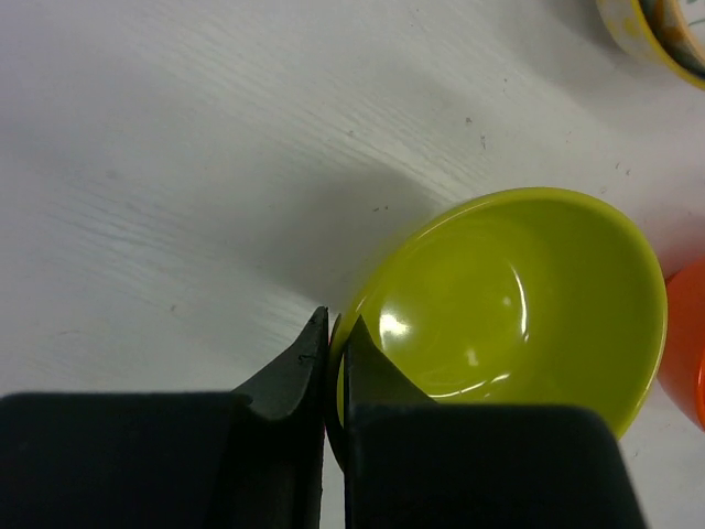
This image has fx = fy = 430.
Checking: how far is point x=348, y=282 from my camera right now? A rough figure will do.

Roughly 20 centimetres from the viewpoint.

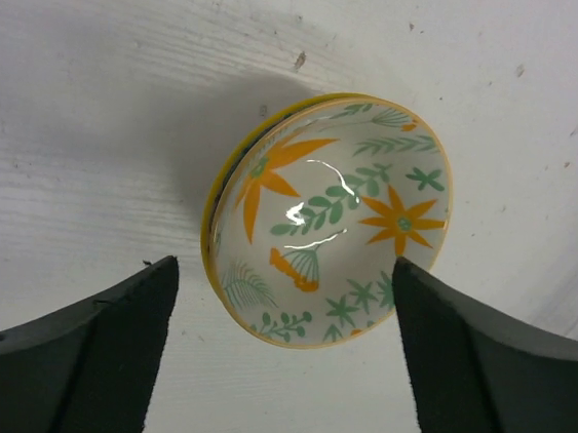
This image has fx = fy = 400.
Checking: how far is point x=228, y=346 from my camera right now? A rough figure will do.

Roughly 26 centimetres from the viewpoint.

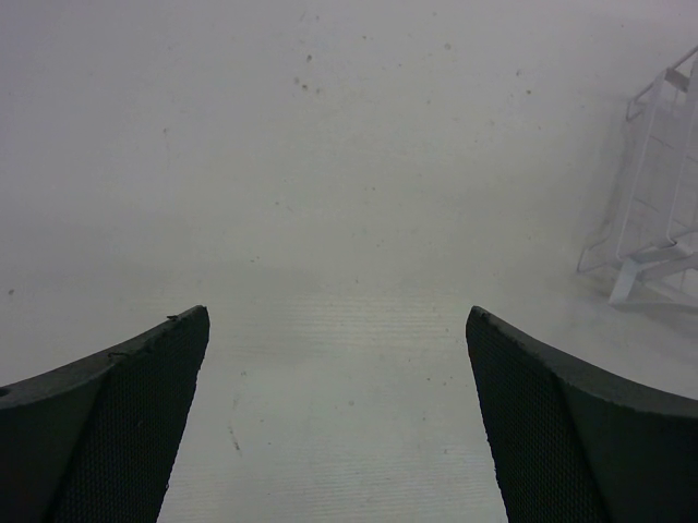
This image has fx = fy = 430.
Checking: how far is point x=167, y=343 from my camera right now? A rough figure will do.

Roughly 12 centimetres from the viewpoint.

